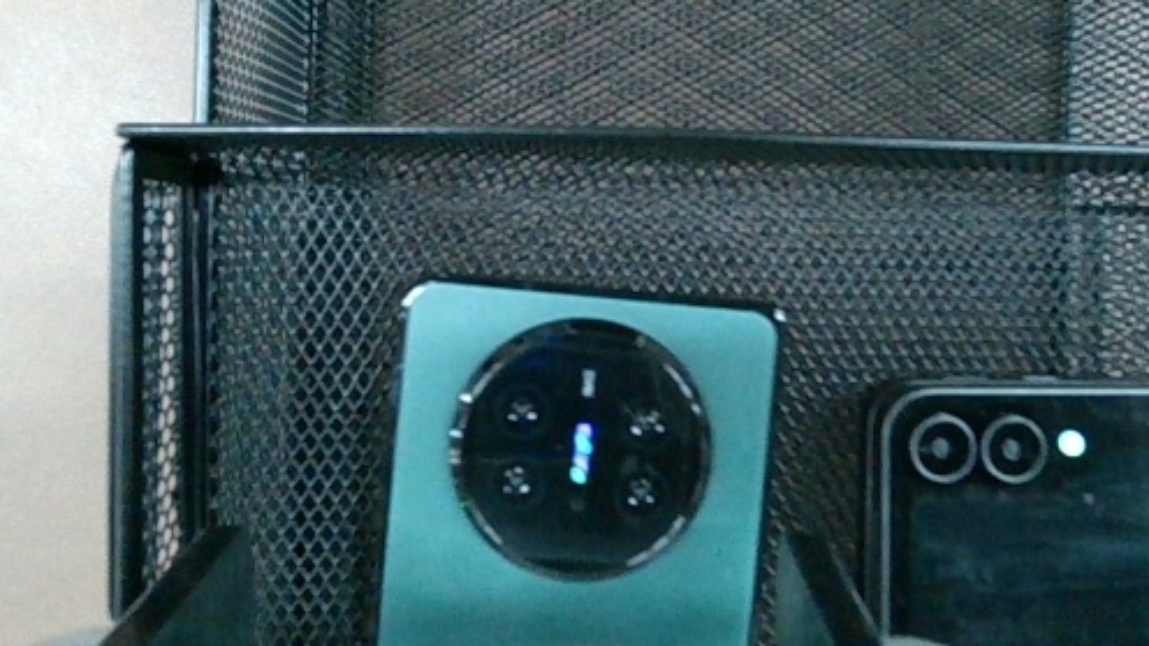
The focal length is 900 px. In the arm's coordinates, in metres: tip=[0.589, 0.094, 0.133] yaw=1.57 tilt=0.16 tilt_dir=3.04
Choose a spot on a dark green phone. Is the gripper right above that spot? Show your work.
Dark green phone: pixel (573, 559)
Going straight down, the gripper lands at: (523, 554)
Error right in the picture ≈ 0.009 m
Error up in the picture ≈ -0.001 m
Picture right, in the arm's axes = (cos(yaw), sin(yaw)) = (cos(1.57), sin(1.57)) = (0.001, 1.000)
Picture up, in the arm's axes = (-sin(yaw), cos(yaw)) = (-1.000, 0.001)
Move = error right × picture right + error up × picture up = 0.009 × (0.001, 1.000) + (-0.001) × (-1.000, 0.001) = (0.001, 0.009) m
Target = tip + move = (0.589, 0.094) + (0.001, 0.009) = (0.590, 0.103) m
Length of the move = √(0.001² + 0.009²) = 0.009 m
Lined up (within 0.02 m)? 0.009 < 0.02, so yes
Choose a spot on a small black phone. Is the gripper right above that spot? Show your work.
Small black phone: pixel (1064, 575)
Going straight down, the gripper lands at: (523, 554)
Error right in the picture ≈ 0.099 m
Error up in the picture ≈ -0.006 m
Picture right, in the arm's axes = (cos(yaw), sin(yaw)) = (cos(1.57), sin(1.57)) = (0.001, 1.000)
Picture up, in the arm's axes = (-sin(yaw), cos(yaw)) = (-1.000, 0.001)
Move = error right × picture right + error up × picture up = 0.099 × (0.001, 1.000) + (-0.006) × (-1.000, 0.001) = (0.006, 0.099) m
Target = tip + move = (0.589, 0.094) + (0.006, 0.099) = (0.595, 0.193) m
Length of the move = √(0.006² + 0.099²) = 0.099 m
Lined up (within 0.02 m)? 0.099 ≥ 0.02, so no
